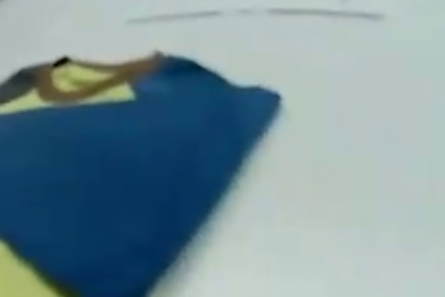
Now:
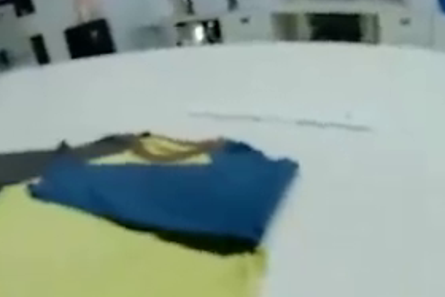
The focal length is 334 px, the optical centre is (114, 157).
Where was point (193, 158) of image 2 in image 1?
[109, 91]
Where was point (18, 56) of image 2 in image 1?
out of view
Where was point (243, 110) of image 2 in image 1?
[195, 8]
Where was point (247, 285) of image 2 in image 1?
out of view
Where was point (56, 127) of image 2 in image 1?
out of view
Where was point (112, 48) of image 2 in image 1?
out of view
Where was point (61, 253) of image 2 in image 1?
out of view
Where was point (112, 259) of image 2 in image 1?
out of view
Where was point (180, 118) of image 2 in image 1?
[112, 31]
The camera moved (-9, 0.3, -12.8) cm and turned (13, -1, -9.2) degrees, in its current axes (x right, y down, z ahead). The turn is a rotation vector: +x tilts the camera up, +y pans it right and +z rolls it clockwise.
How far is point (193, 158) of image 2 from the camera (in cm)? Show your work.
In image 1: (109, 91)
Lens distortion: small
With the camera's turn undone = (109, 91) rotated by (-13, 1, 9.2) degrees = (119, 168)
Disparity in x = 119 − 193 = -74 px
Pixels from centre = 119 − 114 = 5 px
Depth = (focal length × move right − pixels from centre × move ahead) ÷ disparity = (334 × (-9) − 5 × (-12.8)) ÷ (-74) = (-3006 − (-64)) ÷ (-74) = -2942 ÷ (-74) = 39.8 cm
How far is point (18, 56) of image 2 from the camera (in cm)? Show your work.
In image 1: out of view, so can't triangulate
Estimated depth ≈ 551.5 cm
